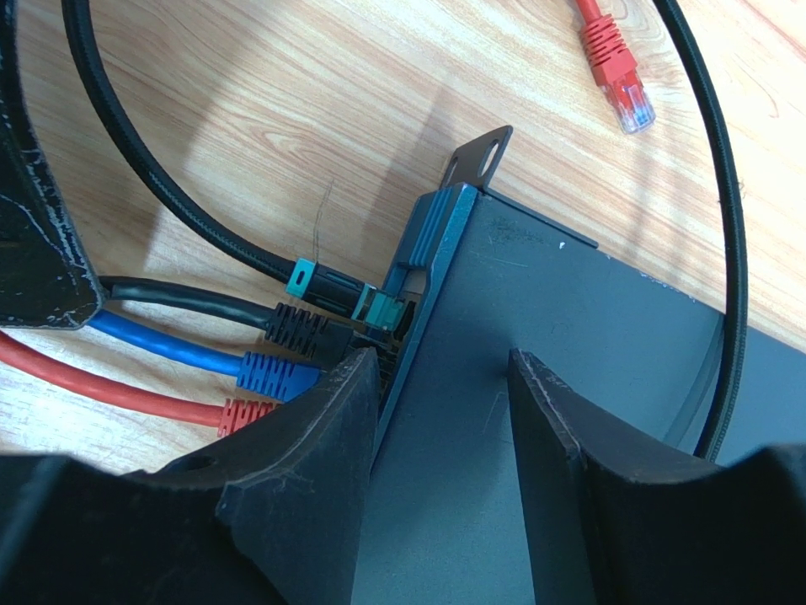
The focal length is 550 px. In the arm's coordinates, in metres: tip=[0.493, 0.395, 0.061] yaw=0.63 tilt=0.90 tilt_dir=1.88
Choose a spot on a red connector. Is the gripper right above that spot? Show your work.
Red connector: at (611, 62)
Spot straight below the gripper: (443, 362)
Offset right in the picture ≈ 0.069 m
Offset up in the picture ≈ 0.097 m
Picture right, in the arm's axes = (cos(yaw), sin(yaw)) = (cos(0.63), sin(0.63)) = (0.808, 0.589)
Picture up, in the arm's axes = (-sin(yaw), cos(yaw)) = (-0.589, 0.808)
Move = offset right × picture right + offset up × picture up = 0.069 × (0.808, 0.589) + 0.097 × (-0.589, 0.808) = (-0.001, 0.119) m
Goal = tip + move = (0.493, 0.395) + (-0.001, 0.119) = (0.492, 0.514) m
Length of the move = √((-0.001)² + 0.119²) = 0.119 m
Lined up (within 0.02 m)? 0.119 ≥ 0.02, so no
